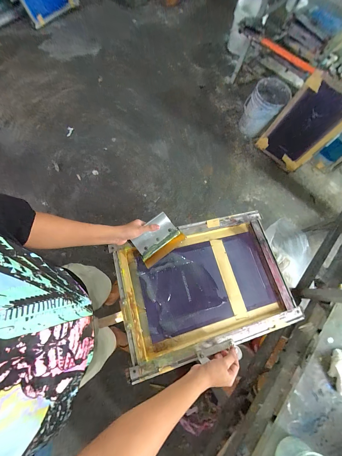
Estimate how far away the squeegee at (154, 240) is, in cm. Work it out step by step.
Edges: (142, 261), (180, 230)
True size ≈ 15.7 cm
Size in the image = √((180 - 142)² + (261 - 230)²) = 49 px
Focal length ≈ 190 px
Distance = focal length × true size / size in the image = 190 × 15.7 / 49 = 60.9 cm
